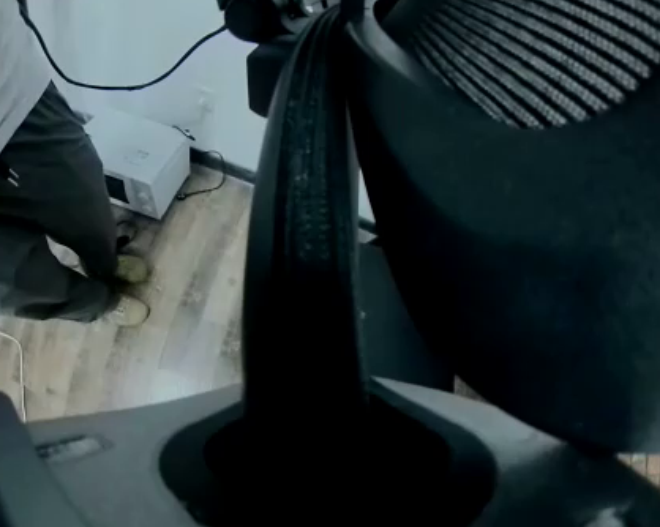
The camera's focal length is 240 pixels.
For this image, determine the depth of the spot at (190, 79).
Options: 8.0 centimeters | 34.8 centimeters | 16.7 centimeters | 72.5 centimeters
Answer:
72.5 centimeters
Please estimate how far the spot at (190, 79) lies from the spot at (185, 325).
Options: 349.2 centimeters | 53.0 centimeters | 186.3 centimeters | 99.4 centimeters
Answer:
99.4 centimeters
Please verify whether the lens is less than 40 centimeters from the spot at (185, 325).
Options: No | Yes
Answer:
No
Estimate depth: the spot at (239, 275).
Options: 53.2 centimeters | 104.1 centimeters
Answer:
104.1 centimeters
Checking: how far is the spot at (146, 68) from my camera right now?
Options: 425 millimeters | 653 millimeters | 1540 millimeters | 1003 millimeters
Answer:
653 millimeters
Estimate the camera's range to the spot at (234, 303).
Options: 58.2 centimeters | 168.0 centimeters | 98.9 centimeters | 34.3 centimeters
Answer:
98.9 centimeters
